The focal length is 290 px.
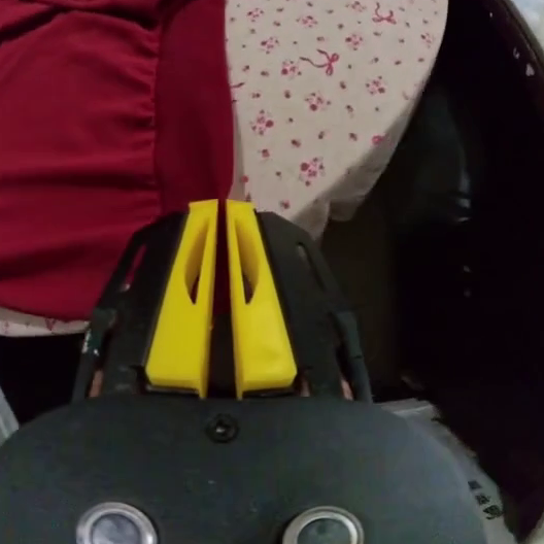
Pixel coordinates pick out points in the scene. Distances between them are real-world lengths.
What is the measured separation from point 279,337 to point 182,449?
36 millimetres

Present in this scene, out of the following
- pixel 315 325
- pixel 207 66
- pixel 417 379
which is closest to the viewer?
pixel 315 325

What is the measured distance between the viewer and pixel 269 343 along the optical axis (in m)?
0.072

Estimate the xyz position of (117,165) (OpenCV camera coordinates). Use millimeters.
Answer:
(-113, -76, 180)

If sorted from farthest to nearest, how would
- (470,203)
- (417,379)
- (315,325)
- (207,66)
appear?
1. (417,379)
2. (470,203)
3. (207,66)
4. (315,325)

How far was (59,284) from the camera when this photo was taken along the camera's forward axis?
0.188 m

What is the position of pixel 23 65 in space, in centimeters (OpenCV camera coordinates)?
(-28.3, -22.5, 18.6)

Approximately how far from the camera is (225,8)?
191 mm

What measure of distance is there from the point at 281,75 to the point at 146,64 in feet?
0.378

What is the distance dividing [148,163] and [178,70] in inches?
3.21

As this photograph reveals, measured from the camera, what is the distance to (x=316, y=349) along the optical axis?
0.072 m

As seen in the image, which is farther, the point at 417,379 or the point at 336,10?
the point at 417,379

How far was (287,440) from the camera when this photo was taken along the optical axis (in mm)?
52

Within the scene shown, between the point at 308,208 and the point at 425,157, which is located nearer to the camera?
the point at 308,208

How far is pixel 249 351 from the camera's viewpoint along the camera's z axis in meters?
0.070

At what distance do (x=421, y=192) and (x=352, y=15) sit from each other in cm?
55.6

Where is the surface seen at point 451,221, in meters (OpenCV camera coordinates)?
(0.396, -0.090, 0.567)

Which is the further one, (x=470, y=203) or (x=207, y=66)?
(x=470, y=203)

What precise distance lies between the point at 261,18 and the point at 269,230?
0.741 feet

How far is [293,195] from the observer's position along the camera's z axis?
186mm

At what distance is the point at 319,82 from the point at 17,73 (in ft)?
1.119

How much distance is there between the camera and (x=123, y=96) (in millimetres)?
181

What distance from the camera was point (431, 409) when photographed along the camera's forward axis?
0.630m
